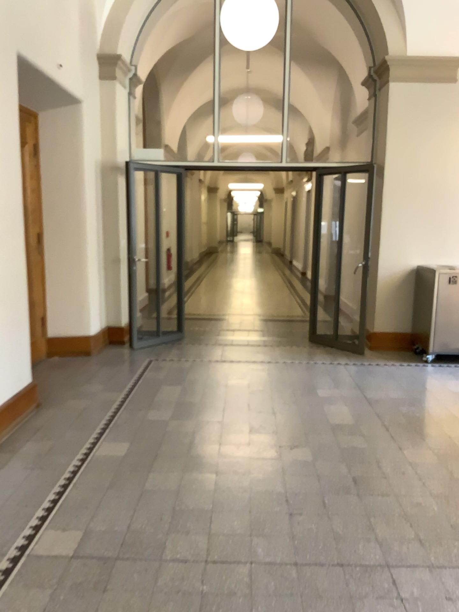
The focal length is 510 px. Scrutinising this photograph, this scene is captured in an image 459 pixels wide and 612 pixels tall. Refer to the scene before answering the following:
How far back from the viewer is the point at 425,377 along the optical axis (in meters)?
4.86

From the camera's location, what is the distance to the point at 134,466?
314cm

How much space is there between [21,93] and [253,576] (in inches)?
157

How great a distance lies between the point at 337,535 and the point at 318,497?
35cm

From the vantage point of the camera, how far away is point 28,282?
463cm

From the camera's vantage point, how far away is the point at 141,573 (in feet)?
7.19

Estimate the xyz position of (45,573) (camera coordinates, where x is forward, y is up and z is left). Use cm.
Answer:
(218, -116, 78)

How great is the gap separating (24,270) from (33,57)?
1652 millimetres

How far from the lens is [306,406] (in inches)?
164

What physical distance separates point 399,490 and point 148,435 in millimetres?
1683

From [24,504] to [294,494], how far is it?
144 cm

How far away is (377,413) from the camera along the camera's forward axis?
13.2ft

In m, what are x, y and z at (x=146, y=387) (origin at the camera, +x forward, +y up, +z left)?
(4.60, -0.79, 0.74)

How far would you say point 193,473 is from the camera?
10.0 ft

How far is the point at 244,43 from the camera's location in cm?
426

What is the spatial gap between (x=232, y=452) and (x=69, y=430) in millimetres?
1190

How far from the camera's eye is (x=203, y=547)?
237 cm

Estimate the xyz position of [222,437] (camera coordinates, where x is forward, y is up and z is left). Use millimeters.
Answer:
(3570, -960, 43)
